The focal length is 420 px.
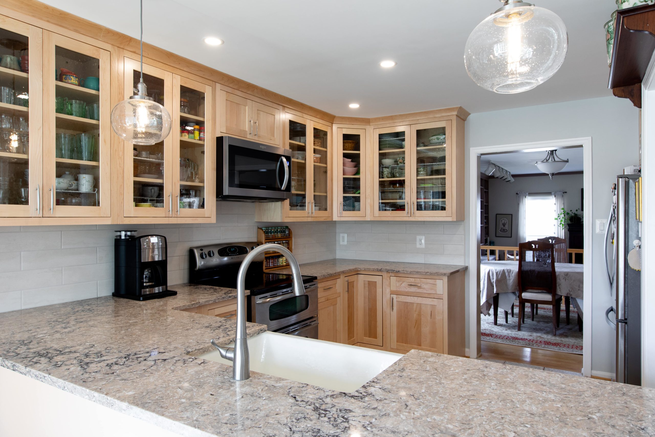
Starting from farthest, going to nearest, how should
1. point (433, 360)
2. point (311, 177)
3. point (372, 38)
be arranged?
point (311, 177) → point (372, 38) → point (433, 360)

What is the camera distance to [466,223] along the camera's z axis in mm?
3965

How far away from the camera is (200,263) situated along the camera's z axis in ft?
9.72

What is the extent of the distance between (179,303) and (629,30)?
7.38 feet

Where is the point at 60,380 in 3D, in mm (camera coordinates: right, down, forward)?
(-742, 451, 1176)

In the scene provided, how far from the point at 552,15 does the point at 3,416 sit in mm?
2343

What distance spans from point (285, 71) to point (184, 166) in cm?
91

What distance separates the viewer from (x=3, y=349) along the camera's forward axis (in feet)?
4.83

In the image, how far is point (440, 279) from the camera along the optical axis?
354 centimetres

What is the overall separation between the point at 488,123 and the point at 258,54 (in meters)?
2.32

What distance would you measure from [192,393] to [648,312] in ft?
5.35

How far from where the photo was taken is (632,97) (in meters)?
2.00

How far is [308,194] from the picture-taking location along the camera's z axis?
374 centimetres

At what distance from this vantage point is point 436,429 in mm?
874

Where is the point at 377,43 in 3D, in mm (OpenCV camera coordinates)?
(276, -971, 2342)

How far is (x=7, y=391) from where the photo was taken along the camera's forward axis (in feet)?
5.47

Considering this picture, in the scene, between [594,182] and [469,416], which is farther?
[594,182]

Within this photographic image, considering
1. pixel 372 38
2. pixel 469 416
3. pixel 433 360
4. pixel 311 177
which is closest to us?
pixel 469 416

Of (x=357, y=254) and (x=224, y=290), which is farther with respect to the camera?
(x=357, y=254)

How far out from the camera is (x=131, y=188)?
2287mm

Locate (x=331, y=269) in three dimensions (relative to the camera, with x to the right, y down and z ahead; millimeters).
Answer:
(35, 450, 3756)

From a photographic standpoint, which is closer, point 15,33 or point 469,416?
point 469,416

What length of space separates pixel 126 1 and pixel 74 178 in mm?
851
